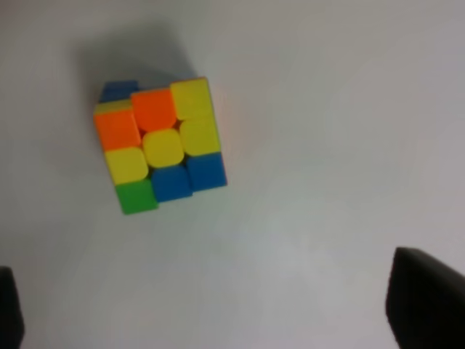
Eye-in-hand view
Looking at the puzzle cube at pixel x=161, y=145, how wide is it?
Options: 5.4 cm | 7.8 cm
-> 5.4 cm
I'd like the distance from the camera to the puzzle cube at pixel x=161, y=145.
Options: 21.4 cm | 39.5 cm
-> 21.4 cm
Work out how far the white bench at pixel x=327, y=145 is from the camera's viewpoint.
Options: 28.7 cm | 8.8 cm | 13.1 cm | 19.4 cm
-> 28.7 cm
